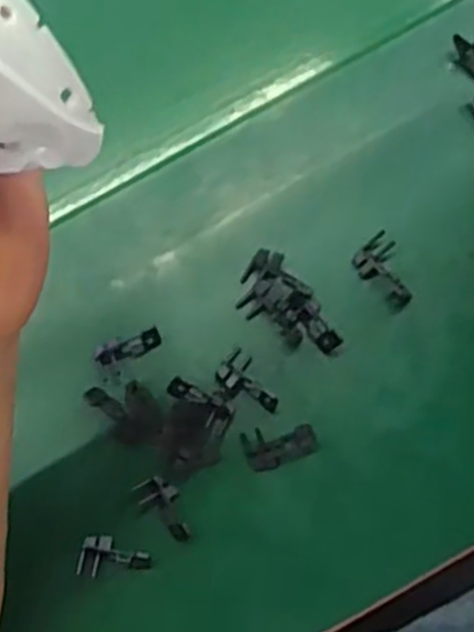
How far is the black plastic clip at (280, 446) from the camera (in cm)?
50.8
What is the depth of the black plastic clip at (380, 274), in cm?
51.7
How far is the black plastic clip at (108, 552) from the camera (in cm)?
49.9
